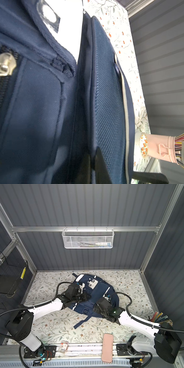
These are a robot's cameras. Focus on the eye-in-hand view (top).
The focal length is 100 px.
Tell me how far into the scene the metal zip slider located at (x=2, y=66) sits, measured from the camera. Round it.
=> 0.06 meters
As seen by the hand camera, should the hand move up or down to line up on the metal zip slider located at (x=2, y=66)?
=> up
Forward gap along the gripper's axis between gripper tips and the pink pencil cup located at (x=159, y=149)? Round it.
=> 0.21 meters
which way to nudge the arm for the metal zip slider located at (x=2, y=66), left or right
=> left
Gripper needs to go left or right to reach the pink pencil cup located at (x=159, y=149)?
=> right
